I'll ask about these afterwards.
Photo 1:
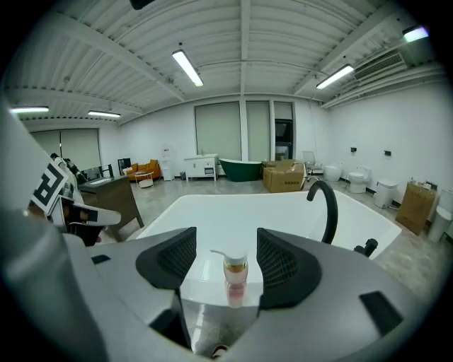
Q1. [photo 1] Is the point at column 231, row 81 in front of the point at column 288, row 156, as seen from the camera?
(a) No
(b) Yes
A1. b

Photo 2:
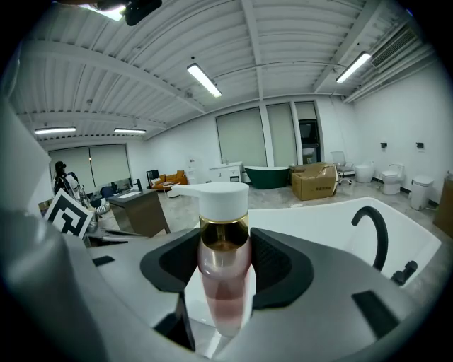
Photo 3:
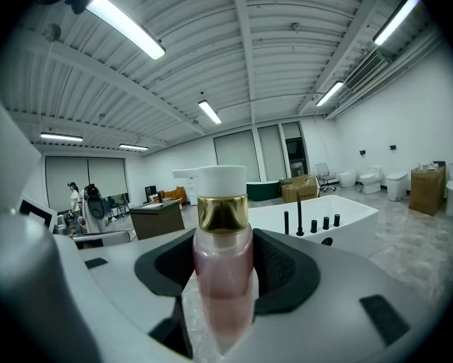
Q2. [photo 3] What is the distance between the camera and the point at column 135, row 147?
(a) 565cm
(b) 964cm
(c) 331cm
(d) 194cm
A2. c

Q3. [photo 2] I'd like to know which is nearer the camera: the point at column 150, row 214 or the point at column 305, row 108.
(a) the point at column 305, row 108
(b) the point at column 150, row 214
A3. b

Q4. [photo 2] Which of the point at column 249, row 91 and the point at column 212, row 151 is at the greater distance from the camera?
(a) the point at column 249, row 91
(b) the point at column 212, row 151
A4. b

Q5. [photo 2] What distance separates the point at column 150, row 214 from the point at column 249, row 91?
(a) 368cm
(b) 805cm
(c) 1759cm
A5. a

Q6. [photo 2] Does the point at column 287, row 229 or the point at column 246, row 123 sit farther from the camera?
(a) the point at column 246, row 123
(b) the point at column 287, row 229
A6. a

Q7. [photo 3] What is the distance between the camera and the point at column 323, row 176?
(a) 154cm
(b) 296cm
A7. b

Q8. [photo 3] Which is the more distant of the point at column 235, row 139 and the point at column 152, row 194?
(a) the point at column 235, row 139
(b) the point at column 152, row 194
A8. b

